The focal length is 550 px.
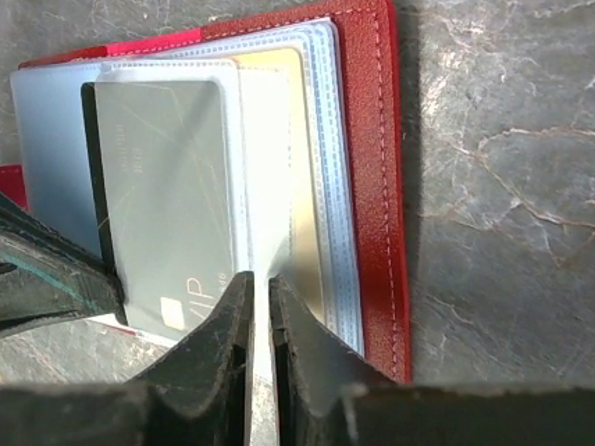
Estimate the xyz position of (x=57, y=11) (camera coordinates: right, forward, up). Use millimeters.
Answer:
(-90, 199, 79)

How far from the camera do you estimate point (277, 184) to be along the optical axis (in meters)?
0.145

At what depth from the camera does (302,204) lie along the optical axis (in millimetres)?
142

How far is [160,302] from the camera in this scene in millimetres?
181

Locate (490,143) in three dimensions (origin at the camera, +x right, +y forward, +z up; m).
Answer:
(0.043, 0.123, 0.018)

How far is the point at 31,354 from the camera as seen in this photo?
0.862ft

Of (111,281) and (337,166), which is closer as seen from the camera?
(337,166)

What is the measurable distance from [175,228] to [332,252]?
55mm

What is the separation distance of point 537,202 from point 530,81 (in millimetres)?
26

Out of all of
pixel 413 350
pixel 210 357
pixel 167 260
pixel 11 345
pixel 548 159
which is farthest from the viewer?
pixel 11 345

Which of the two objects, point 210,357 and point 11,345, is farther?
point 11,345

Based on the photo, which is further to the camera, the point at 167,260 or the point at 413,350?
the point at 167,260

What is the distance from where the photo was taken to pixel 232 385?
3.04 inches

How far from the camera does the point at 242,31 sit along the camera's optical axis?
0.488 feet

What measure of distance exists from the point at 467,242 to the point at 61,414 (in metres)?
0.112

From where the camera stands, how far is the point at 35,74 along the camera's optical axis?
0.632ft

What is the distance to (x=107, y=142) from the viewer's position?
0.177 m

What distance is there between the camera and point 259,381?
0.177 meters

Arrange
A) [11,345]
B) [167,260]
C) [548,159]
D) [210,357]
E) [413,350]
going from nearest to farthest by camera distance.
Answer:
[210,357] → [548,159] → [413,350] → [167,260] → [11,345]

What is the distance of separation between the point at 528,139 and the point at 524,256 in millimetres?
26

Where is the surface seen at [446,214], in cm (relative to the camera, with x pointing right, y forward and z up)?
(3.6, 13.2, 0.2)

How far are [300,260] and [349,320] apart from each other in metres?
0.020

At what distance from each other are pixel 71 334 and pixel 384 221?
0.167 metres
